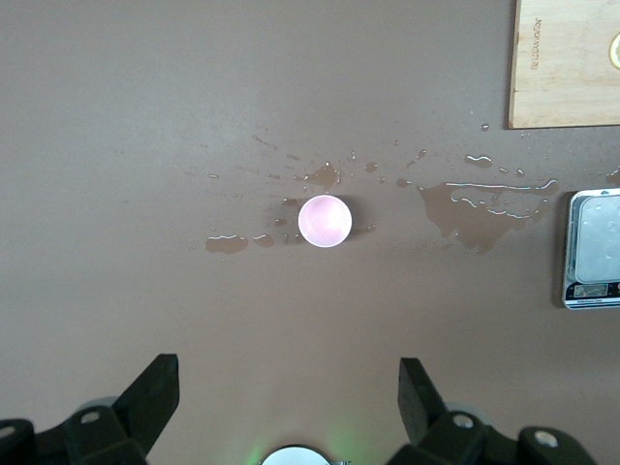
Rotate the picture 90 degrees anticlockwise: which edge, bottom or top, is the scale located at (593, 236) now closer to? Return JSON.
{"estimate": "top"}
If I poke the scale located at (593, 236) on its right side, will it slide toward the centre of the photo? Return JSON.
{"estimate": "yes"}
